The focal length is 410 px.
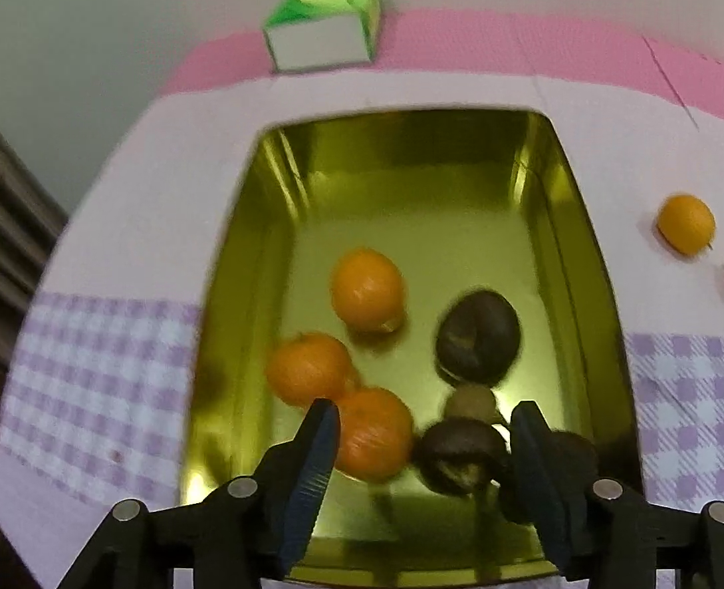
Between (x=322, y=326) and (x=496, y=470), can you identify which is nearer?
(x=496, y=470)

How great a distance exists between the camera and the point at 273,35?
317mm

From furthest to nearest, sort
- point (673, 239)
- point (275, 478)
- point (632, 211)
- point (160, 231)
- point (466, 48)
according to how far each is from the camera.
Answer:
point (466, 48)
point (160, 231)
point (632, 211)
point (673, 239)
point (275, 478)

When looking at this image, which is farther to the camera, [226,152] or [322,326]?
[226,152]

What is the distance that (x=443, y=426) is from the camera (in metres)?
0.148

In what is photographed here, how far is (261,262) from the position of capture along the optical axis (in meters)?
0.235

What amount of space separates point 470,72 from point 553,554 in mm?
359

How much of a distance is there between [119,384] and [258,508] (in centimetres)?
19.3

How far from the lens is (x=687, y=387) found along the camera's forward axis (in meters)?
0.159

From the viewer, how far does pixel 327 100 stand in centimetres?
31.8

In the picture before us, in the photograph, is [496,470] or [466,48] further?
[466,48]

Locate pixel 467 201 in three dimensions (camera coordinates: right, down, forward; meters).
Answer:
(0.063, -0.057, 0.238)

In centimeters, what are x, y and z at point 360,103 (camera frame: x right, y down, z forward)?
(-0.5, -15.5, 30.9)

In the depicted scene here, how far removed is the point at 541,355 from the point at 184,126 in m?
0.357

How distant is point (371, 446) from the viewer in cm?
14.9

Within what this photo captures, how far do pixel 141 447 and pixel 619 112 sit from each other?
418 millimetres

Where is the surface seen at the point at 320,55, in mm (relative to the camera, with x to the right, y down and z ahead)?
(-45, -221, 335)

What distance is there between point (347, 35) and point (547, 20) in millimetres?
237

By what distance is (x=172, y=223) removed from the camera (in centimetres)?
27.4

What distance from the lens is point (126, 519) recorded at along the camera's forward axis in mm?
66

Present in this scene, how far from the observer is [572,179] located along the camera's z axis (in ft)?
0.578

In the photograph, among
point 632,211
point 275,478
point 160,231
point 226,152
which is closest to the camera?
point 275,478

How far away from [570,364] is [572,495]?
12.6 cm
